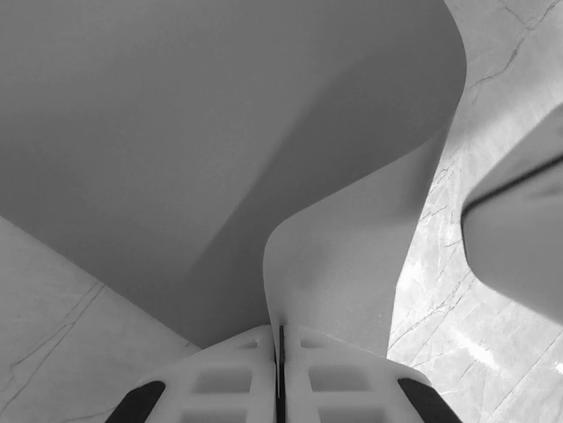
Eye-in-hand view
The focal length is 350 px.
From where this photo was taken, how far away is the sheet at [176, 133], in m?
0.07
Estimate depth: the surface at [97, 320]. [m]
0.07
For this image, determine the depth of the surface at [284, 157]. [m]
0.08
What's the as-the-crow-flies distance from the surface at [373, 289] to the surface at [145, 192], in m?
0.07
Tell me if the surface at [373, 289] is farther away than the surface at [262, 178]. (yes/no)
Yes.
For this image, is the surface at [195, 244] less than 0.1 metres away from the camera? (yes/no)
Yes.
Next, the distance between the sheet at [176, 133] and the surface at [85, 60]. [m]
0.02
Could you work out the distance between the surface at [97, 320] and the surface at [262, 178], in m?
0.05
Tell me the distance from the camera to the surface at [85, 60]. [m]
0.06
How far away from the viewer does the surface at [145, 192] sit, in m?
0.07
